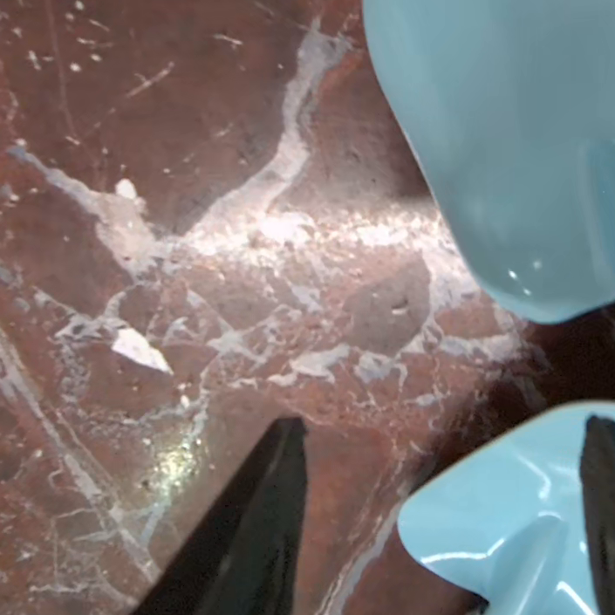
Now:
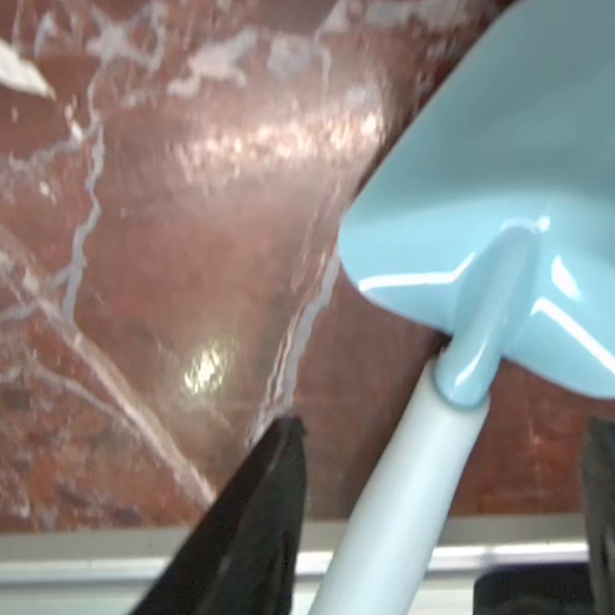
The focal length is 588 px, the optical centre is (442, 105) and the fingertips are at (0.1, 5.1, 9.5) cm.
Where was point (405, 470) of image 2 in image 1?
out of view
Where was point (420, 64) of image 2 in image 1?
[479, 384]
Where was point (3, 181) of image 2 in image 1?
[111, 432]
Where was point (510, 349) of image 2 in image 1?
out of view
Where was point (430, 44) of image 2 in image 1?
[488, 370]
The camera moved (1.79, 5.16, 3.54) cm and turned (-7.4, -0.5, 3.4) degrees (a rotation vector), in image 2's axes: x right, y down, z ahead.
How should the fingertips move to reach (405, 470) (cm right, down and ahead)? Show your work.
Same point in image 1: out of view, so can't triangulate
Depth ≈ 13.3 cm
Right of the camera ≈ -0.8 cm
Down from the camera ≈ 7.7 cm
From the fingertips = (right, down, depth) − fingertips = (-0.8, 7.7, 13.3) − (0.1, 5.1, 9.5) = (-0.9, 2.6, 3.8) cm
Between the fingers? no
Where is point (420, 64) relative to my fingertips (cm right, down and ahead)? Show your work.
Same point in image 1: (479, 384)
Lens distortion: small, but non-square pixels can throw off triangulation
Depth ≈ 11.6 cm
Right of the camera = (x − centre x) × depth ÷ focal length = (420 − 442) × 11.6 ÷ 588 = -0.4 cm
Down from the camera = (y − centre y) × depth ÷ focal length = (64 − 105) × 11.6 ÷ 588 = -0.8 cm
From the fingertips = (right, down, depth) − fingertips = (-0.4, -0.8, 11.6) − (0.1, 5.1, 9.5) = (-0.5, -5.9, 2.1) cm
Between the fingers? no
